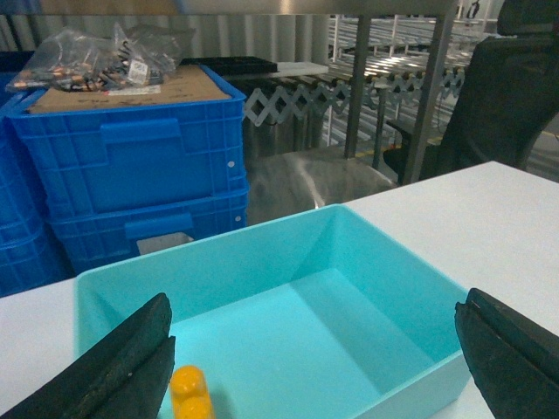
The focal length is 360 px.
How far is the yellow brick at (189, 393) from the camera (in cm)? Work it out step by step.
True size ≈ 3.0 cm
Edge pixels: (170, 396), (207, 391)
Size in the image = sqrt((207 - 170)^2 + (396 - 391)^2) = 37 px
Depth = focal length * true size / size in the image = 360 * 3.0 / 37 = 29.2 cm
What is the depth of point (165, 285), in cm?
38.6
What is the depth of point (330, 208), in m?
0.46
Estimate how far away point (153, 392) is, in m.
0.09
